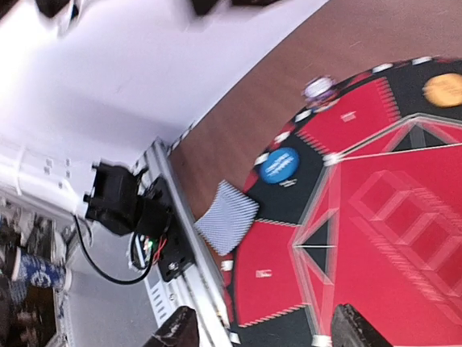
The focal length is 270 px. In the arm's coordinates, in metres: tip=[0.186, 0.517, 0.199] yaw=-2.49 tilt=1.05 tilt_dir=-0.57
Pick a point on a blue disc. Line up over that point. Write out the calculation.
Blue disc: pixel (282, 163)
Spot straight below the gripper: (362, 313)
Error right in the picture: about -0.074 m
Error up in the picture: about 0.192 m
Picture right, in the arm's axes = (cos(yaw), sin(yaw)) = (cos(-2.49), sin(-2.49)) = (-0.795, -0.606)
Picture up, in the arm's axes = (-sin(yaw), cos(yaw)) = (0.606, -0.795)
Move = error right * picture right + error up * picture up = -0.074 * (-0.795, -0.606) + 0.192 * (0.606, -0.795) = (0.175, -0.108) m
New position = tip + move = (0.186, 0.517) + (0.175, -0.108) = (0.361, 0.409) m
Distance to move = sqrt(0.175^2 + (-0.108)^2) = 0.206 m
Lined up to begin with (within 0.02 m)? 0.206 >= 0.02, so no
